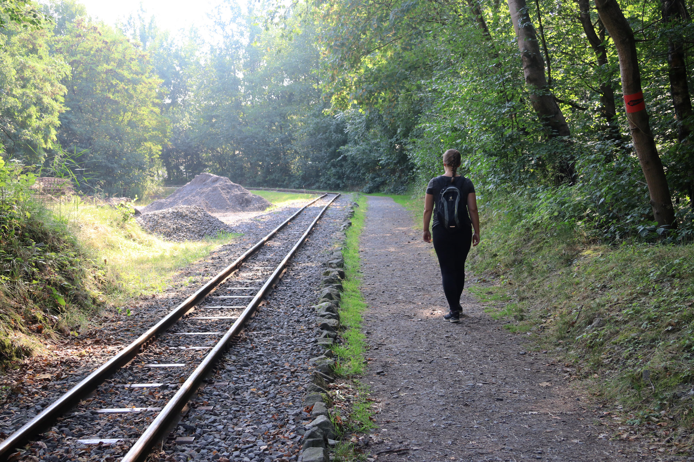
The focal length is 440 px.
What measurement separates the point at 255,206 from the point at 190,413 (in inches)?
753

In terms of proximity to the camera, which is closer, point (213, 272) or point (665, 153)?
point (665, 153)

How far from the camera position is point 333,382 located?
4.33 meters

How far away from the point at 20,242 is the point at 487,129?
855 cm

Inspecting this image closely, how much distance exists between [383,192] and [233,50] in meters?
34.1

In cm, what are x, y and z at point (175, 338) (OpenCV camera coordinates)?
(-210, 132, 539)

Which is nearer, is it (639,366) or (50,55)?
(639,366)

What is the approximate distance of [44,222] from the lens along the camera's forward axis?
269 inches

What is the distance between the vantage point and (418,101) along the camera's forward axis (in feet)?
61.4

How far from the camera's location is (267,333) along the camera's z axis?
5.60 m

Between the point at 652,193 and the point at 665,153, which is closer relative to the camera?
the point at 652,193

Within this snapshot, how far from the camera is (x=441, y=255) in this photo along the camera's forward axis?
5.67 meters

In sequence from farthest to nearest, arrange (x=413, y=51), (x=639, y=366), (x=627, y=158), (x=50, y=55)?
(x=50, y=55)
(x=413, y=51)
(x=627, y=158)
(x=639, y=366)

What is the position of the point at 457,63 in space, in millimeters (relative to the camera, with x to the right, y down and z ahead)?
(2883, -4358, 11469)

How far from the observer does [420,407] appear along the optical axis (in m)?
3.85

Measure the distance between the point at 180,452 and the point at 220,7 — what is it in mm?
64816

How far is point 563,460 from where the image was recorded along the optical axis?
9.79 ft

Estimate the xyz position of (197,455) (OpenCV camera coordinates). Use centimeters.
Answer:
(-107, 161, 316)

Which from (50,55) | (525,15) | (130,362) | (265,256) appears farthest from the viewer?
(50,55)

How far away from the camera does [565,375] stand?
426 cm

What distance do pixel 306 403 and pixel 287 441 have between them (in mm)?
490

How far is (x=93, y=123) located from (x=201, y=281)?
113 ft

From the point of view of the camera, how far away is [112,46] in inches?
1401
